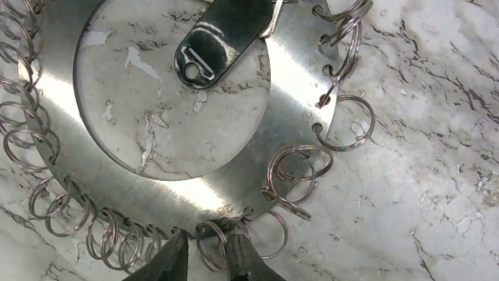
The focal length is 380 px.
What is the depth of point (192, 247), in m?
0.17
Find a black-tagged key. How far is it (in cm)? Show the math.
Position in the image: (239, 13)
Edge pixels: (203, 15), (242, 51)
Size in the image = √((242 - 203)² + (51 - 15)²) = 53 px
True size ≈ 2.1 cm
Distance = focal length × true size / size in the image = 380 × 2.1 / 53 = 15.1 cm
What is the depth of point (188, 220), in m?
0.17
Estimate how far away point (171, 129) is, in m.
0.16
